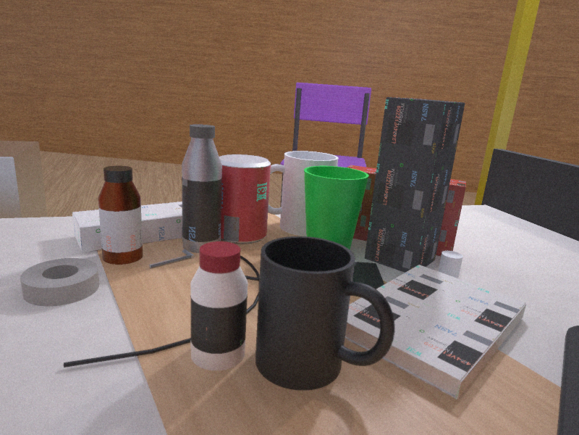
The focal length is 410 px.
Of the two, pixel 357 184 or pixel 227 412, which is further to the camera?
pixel 357 184

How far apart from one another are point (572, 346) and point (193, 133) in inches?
17.17

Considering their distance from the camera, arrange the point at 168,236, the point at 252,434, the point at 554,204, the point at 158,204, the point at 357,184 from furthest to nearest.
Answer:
the point at 554,204 > the point at 158,204 > the point at 168,236 > the point at 357,184 > the point at 252,434

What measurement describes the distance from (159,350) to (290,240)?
136mm

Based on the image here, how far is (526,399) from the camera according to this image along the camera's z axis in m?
0.31

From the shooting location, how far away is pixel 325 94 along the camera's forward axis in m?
2.33

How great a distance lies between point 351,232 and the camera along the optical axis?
532 millimetres

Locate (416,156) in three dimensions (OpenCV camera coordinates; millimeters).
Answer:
(145, -69, 475)

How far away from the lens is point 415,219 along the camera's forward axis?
1.611ft

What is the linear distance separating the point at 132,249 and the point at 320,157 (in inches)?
12.22

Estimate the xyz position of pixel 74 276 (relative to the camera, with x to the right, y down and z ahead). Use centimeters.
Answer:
(-21.0, 5.8, 40.5)

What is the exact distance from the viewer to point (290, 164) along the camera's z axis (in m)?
0.59

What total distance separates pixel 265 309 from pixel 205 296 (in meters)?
0.04

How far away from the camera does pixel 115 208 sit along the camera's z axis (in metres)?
0.46

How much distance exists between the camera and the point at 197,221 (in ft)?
1.67

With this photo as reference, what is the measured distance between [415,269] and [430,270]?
0.02 metres

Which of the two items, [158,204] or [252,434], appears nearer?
[252,434]

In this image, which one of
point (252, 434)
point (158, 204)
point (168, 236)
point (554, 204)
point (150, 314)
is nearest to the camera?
point (252, 434)

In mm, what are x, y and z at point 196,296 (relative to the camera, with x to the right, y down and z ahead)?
(-68, 57, 301)

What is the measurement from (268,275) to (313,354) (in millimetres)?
65

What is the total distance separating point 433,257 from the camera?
0.55m

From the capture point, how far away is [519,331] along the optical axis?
1.317 feet

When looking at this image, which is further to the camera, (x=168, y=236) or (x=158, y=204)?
(x=158, y=204)
